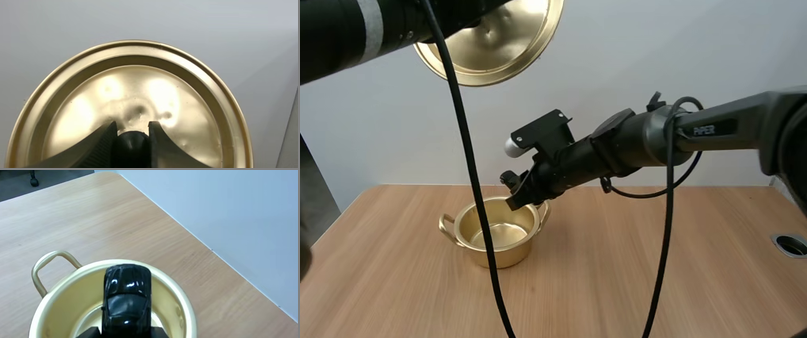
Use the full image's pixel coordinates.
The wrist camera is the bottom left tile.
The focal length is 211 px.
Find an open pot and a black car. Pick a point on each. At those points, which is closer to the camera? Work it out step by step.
Open pot: at (174, 305), depth ≈ 22.7 cm
Black car: at (127, 293), depth ≈ 11.6 cm
Compare the depths: 11.6 < 22.7
Closer: black car
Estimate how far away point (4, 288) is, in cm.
31.0
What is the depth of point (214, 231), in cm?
34.5
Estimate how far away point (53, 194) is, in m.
0.449
